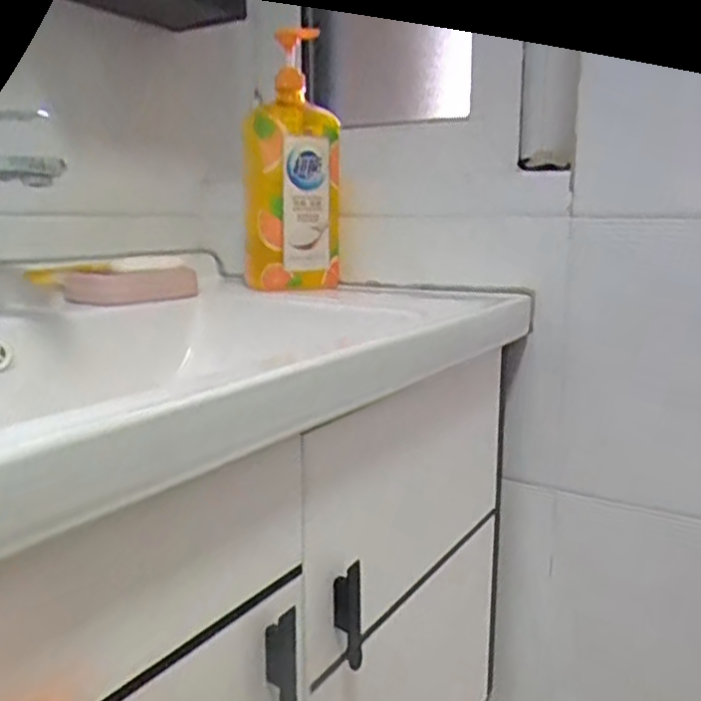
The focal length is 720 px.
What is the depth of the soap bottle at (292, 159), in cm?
86.6
